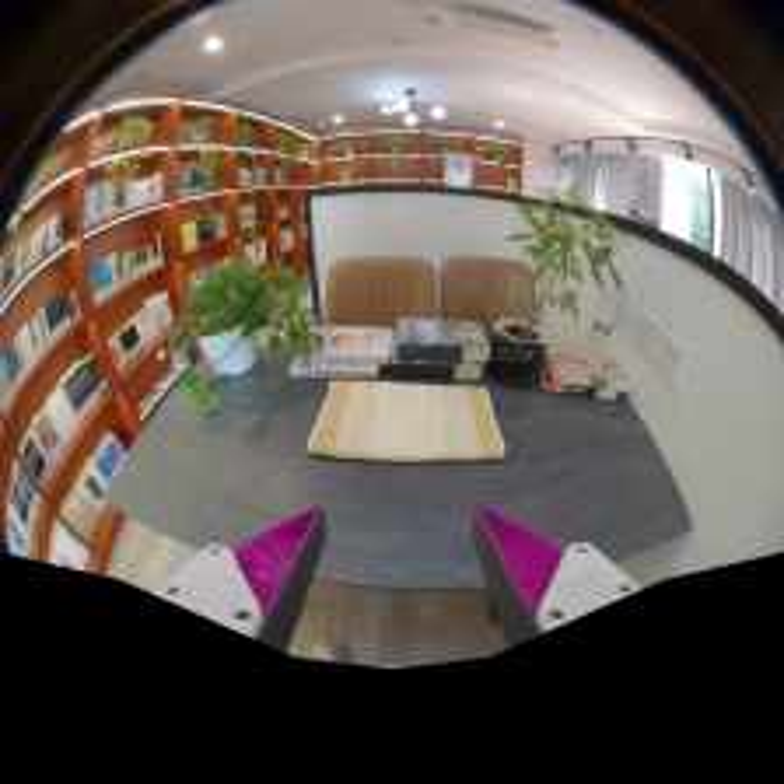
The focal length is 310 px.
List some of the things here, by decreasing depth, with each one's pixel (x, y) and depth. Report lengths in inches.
- book: [190, 239]; 65.5 in
- brown chair: [474, 288]; 45.8 in
- brown chair: [372, 288]; 43.9 in
- book: [341, 344]; 28.5 in
- book: [337, 369]; 27.0 in
- book: [414, 337]; 26.3 in
- book: [565, 365]; 25.4 in
- green plant in white pot: [236, 299]; 22.9 in
- beige striped placemat: [376, 421]; 22.3 in

